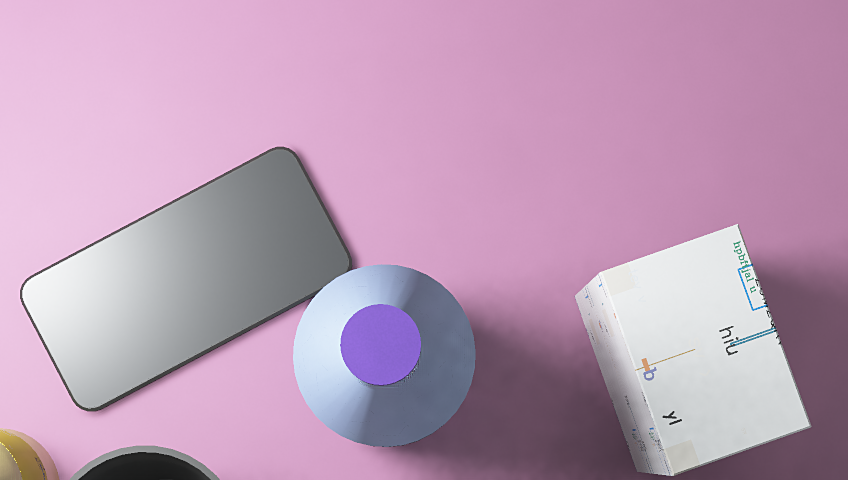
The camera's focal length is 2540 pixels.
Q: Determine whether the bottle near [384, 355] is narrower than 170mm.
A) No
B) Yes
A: B) Yes
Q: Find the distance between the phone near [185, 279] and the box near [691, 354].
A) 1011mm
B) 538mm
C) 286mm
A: C) 286mm
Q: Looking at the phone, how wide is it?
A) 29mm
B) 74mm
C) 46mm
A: B) 74mm
